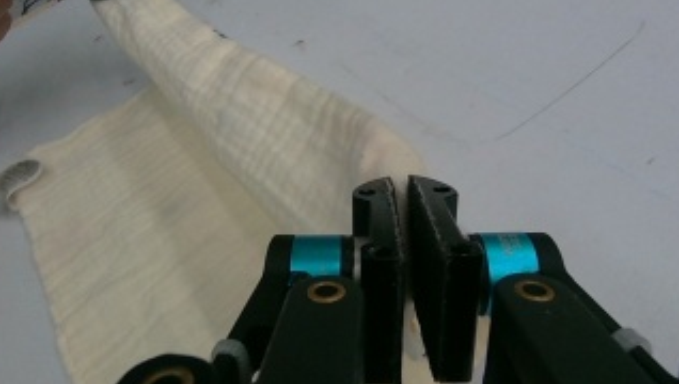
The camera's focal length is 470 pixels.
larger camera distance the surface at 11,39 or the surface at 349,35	surface at 11,39
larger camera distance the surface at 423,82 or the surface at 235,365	surface at 423,82
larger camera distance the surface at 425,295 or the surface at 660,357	surface at 660,357
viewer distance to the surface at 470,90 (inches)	10
